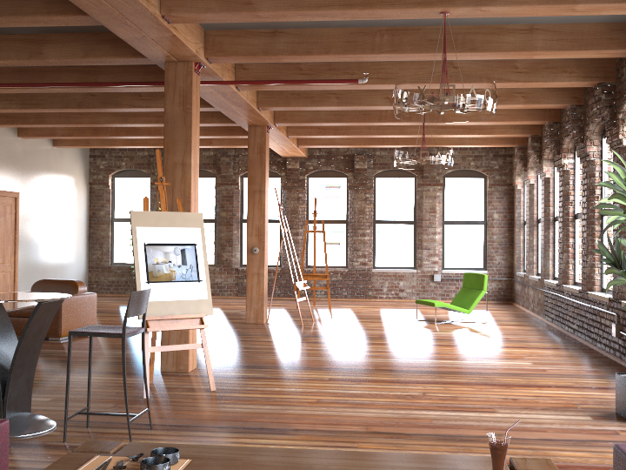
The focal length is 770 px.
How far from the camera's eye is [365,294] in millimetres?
16646

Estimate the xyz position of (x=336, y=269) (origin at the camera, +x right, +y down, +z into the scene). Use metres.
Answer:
(0.50, 0.74, 16.73)

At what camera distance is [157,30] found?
6.50 m

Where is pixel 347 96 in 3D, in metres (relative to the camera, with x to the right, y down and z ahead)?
(0.46, -1.88, 10.40)

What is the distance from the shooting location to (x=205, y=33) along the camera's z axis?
7.61 meters

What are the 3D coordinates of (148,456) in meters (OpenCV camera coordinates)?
(-0.59, 0.79, 2.78)

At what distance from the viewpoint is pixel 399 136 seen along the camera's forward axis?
13354mm

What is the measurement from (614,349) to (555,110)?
4.17 meters

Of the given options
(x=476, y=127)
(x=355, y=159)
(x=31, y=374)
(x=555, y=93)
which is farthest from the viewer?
(x=355, y=159)

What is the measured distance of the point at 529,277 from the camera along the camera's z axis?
563 inches

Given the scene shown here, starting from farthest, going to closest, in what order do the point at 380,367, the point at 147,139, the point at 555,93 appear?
the point at 147,139 > the point at 555,93 > the point at 380,367

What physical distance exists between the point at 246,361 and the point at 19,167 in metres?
7.82

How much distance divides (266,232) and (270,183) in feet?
16.7

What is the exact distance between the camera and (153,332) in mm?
7043

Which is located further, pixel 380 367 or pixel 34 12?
pixel 380 367

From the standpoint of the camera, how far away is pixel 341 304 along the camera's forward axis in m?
15.7

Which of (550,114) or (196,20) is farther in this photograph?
(550,114)

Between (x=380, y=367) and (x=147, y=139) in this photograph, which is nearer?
(x=380, y=367)

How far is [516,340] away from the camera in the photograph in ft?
33.8

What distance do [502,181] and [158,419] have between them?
39.6 feet

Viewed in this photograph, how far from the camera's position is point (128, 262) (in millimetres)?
17371

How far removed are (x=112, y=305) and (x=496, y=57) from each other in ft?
32.5

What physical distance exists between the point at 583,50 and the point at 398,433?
4115 mm
